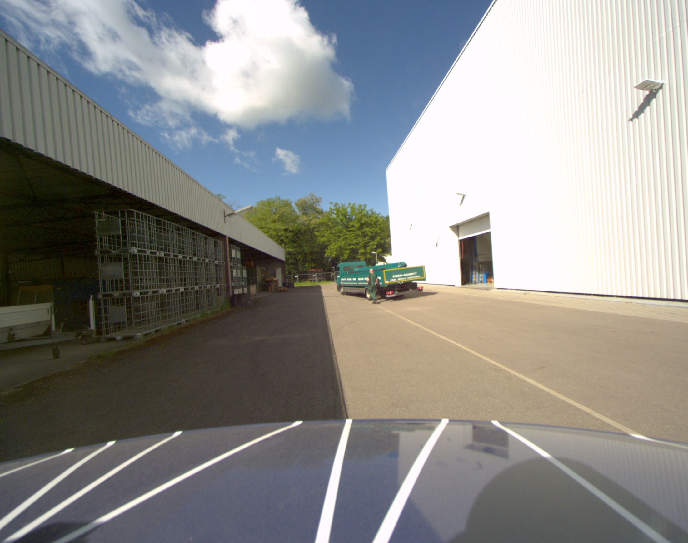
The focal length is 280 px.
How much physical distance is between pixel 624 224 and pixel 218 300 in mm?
16731

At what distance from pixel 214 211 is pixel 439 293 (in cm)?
1318

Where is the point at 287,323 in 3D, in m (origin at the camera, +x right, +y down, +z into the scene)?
(-2.01, 1.87, 10.17)

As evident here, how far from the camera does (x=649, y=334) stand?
225 inches

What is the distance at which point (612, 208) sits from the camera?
9.00m

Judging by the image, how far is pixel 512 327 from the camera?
7345 mm

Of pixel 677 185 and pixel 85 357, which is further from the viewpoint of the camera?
pixel 677 185

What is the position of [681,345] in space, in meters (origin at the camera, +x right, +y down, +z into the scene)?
(5.95, 1.30, 4.87)

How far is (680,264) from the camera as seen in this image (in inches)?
289

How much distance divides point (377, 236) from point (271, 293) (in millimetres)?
29997

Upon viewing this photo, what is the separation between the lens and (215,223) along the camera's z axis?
45.1ft

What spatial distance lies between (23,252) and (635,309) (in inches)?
1180

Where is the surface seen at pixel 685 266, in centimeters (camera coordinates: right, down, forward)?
(890, -12, 724)

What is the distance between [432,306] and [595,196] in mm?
6811

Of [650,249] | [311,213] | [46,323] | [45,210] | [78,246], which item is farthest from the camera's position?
[311,213]

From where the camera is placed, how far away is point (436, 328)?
8084mm

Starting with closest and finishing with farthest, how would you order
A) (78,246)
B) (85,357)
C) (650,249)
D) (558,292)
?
(85,357) → (650,249) → (558,292) → (78,246)

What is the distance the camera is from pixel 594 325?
6.68m

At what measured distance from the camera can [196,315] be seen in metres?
12.3

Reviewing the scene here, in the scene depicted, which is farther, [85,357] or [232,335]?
[232,335]

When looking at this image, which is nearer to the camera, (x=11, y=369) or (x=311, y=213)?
(x=11, y=369)

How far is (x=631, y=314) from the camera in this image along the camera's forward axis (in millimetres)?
7355

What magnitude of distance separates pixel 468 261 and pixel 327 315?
55.0 feet
